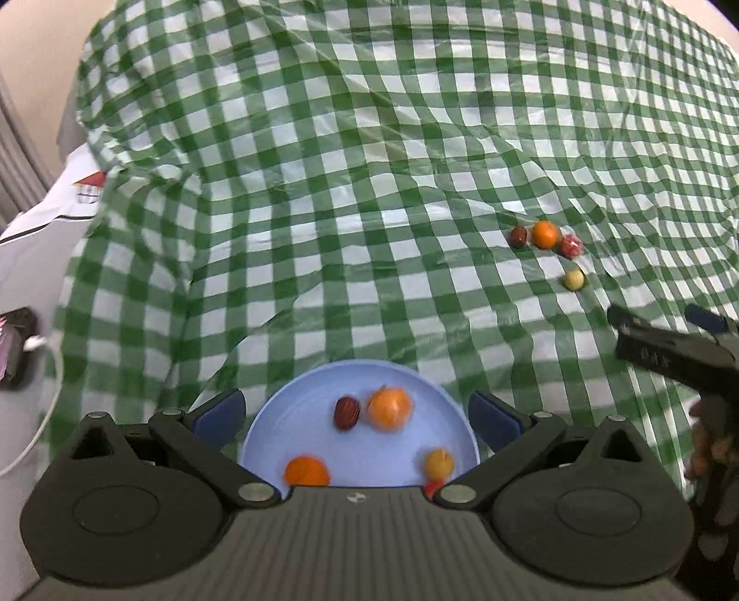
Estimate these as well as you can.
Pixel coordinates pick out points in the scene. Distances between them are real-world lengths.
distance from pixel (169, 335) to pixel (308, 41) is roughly 422 mm
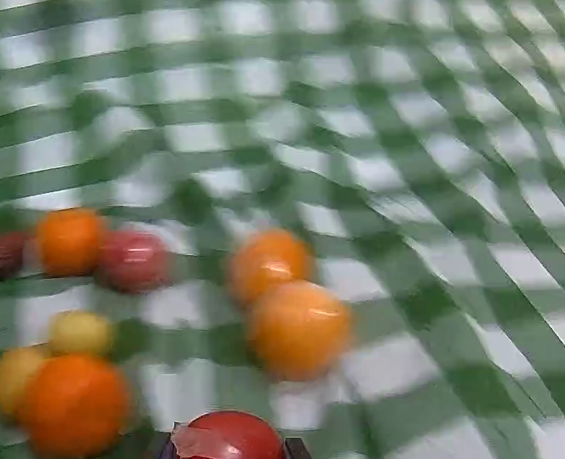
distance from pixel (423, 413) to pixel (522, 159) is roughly 246 mm
